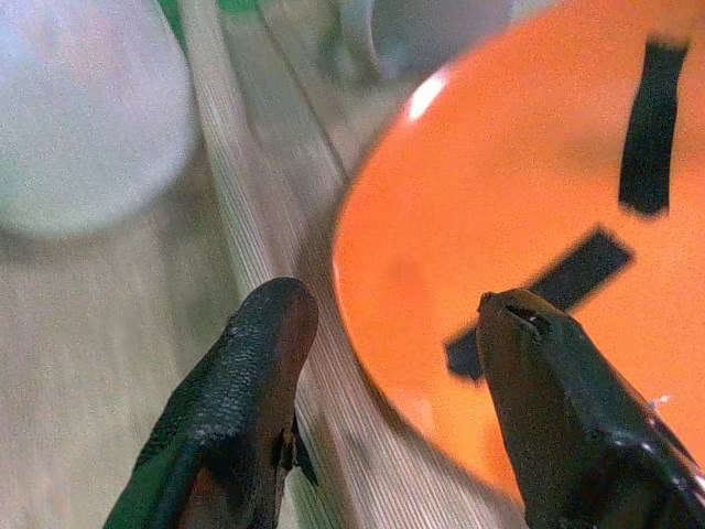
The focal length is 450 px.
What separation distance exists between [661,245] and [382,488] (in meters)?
0.131

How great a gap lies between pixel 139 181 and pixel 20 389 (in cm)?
9.2

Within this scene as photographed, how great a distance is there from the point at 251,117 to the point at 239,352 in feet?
0.530

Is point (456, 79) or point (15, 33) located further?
point (456, 79)

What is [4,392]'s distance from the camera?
171mm

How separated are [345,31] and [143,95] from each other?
10.4cm

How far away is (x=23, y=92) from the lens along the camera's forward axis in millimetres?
134

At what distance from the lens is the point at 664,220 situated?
166mm

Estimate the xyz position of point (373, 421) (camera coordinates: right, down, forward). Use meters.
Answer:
(0.006, 0.049, 0.140)

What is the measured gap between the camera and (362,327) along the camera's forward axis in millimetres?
147

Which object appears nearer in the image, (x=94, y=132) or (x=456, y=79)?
(x=94, y=132)

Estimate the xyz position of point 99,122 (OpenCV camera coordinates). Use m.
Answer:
(-0.090, -0.050, 0.155)

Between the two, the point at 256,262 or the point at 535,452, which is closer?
the point at 535,452

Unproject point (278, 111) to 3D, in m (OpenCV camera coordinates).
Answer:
(-0.037, -0.072, 0.210)

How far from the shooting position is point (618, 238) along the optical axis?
0.171 metres

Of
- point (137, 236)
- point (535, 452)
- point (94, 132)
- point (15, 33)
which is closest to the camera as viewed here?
point (535, 452)

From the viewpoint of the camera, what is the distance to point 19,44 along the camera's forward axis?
128 mm

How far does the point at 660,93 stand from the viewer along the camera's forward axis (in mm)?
184

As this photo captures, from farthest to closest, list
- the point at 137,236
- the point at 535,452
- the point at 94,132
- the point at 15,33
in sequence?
the point at 137,236 > the point at 94,132 > the point at 15,33 > the point at 535,452

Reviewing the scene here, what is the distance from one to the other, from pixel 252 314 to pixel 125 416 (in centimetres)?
11.5

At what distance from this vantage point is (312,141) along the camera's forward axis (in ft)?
0.666

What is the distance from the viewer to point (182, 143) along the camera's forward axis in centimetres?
18.9

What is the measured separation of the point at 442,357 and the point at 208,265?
0.100 m
